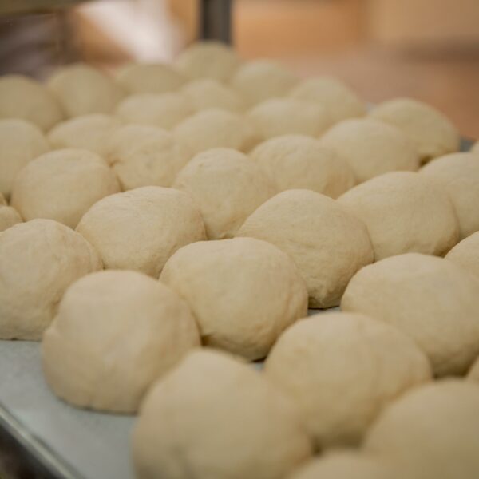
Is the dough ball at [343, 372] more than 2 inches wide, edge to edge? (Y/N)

Y

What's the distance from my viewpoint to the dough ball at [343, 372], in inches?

around 20.1 inches

